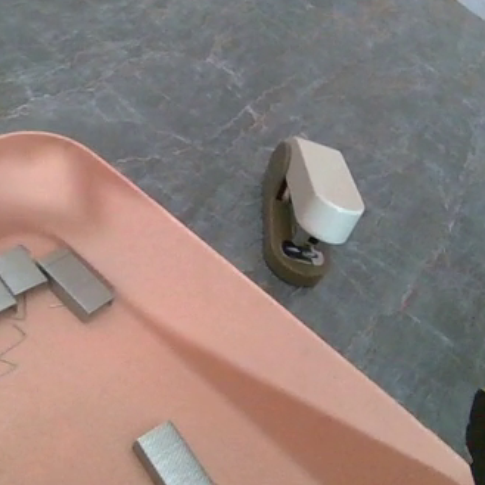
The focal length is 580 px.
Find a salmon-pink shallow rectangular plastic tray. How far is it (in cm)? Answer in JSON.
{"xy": [325, 470], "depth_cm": 17.5}
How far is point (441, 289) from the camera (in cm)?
26.4
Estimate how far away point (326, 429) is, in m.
0.17
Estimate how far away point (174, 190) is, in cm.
25.1
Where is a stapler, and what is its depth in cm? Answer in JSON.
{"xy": [311, 198], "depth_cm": 21.7}
